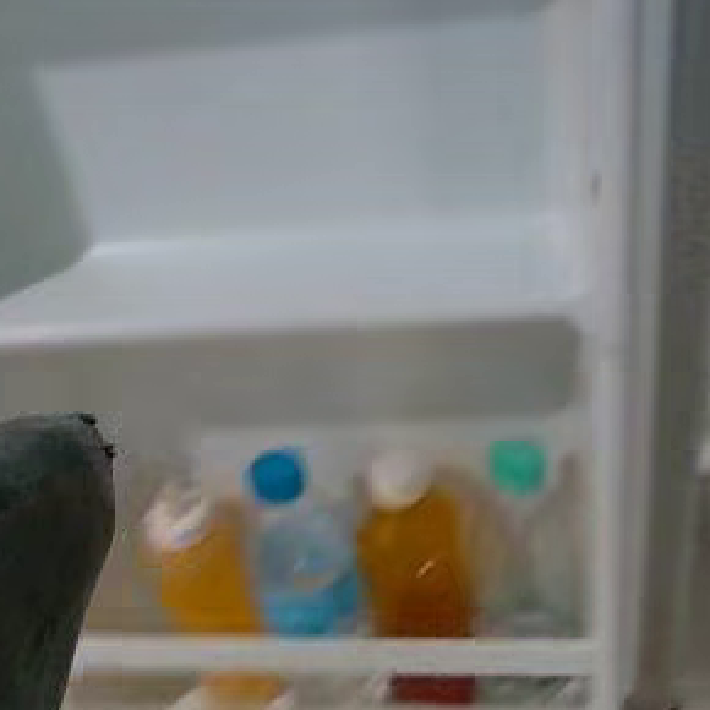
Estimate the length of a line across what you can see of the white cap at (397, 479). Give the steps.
Actual size ~ 3.5 cm
Endpoints: (368, 479), (432, 479)
Size in the image = 432 - 368 = 64 px
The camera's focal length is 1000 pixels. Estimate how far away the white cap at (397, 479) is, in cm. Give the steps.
Depth = focal length * actual size / size in the image = 1000 * 3.5 / 64 = 54.7 cm
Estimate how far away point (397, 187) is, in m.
0.461
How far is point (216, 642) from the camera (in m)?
0.593
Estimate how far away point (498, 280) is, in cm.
43.4
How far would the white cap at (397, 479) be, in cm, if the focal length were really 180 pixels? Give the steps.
Depth = focal length * actual size / size in the image = 180 * 3.5 / 64 = 9.8 cm
